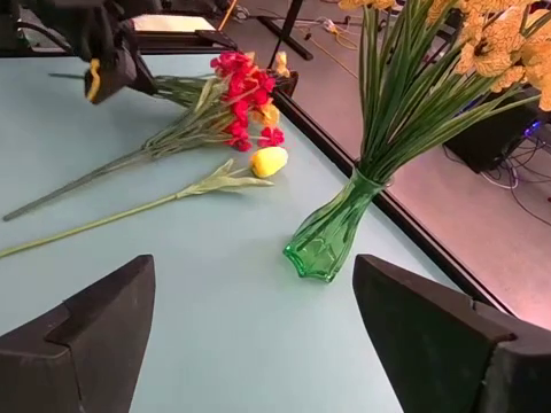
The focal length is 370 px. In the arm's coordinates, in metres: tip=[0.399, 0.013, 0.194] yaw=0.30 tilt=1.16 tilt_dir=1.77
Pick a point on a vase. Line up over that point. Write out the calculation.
Vase: pixel (318, 247)
Where the gripper would land: below the image
Gap right in the image ≈ 0.117 m
Gap up in the image ≈ 0.158 m
Image right, in the arm's axes = (cos(yaw), sin(yaw)) = (cos(0.30), sin(0.30)) = (0.955, 0.296)
Image up, in the arm's axes = (-sin(yaw), cos(yaw)) = (-0.296, 0.955)
Move = gap right × image right + gap up × image up = 0.117 × (0.955, 0.296) + 0.158 × (-0.296, 0.955) = (0.065, 0.186) m
New position = tip + move = (0.399, 0.013) + (0.065, 0.186) = (0.464, 0.199) m
Distance to move = √(0.065² + 0.186²) = 0.197 m
Lined up to begin with (within 0.02 m)? 0.197 ≥ 0.02, so no
